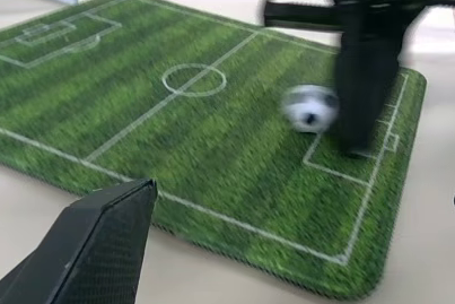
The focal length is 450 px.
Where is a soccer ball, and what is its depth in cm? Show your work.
Pixel: (309, 107)
Opposite edges: (307, 133), (311, 84)
Size in pixels = sqrt((311 - 307)**2 + (133 - 84)**2) = 49 px
Real size ~ 2.6 cm
Depth = focal length * real size / size in pixels = 450 * 2.6 / 49 = 23.9 cm
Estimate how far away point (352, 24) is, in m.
0.197
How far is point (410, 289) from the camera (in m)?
0.164
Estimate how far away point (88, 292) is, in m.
0.066
